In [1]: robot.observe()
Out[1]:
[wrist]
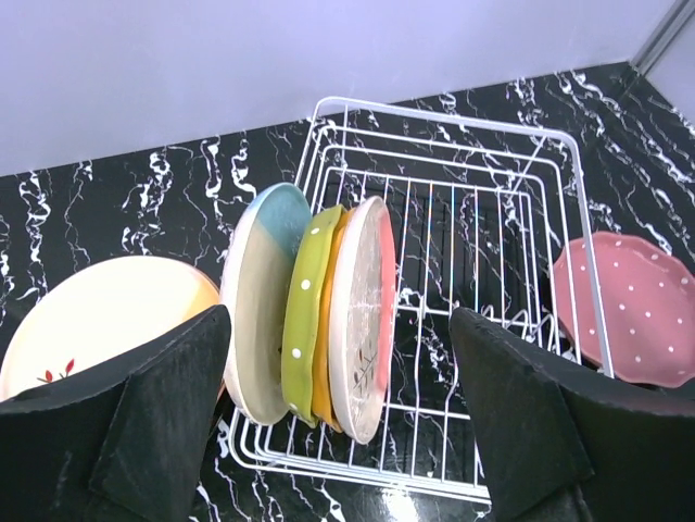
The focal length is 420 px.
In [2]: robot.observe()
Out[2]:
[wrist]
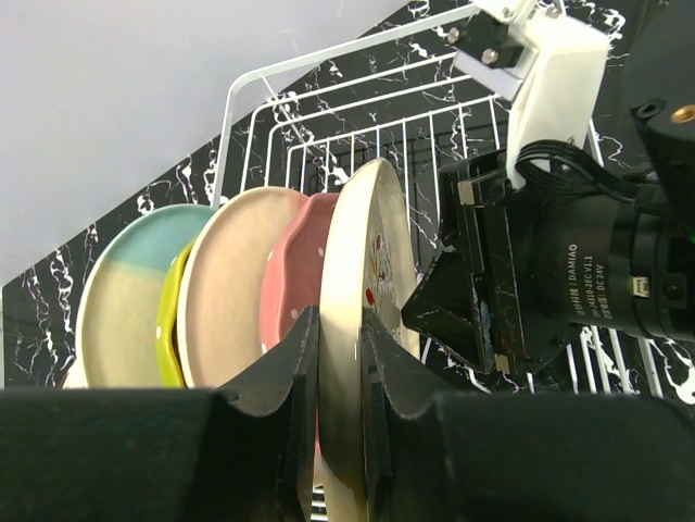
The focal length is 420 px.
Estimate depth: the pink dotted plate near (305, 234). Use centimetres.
Roughly 25.9 centimeters from the viewpoint.
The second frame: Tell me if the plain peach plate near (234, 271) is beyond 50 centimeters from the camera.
nope
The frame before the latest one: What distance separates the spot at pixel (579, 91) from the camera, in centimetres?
Looks like 71.2 centimeters.
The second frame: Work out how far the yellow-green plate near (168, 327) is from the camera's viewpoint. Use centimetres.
Maybe 24.3 centimeters.
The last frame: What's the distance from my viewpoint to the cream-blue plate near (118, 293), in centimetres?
That's 27.6 centimeters.
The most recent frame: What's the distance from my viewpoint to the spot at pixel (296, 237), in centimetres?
Somewhere near 24.8 centimeters.
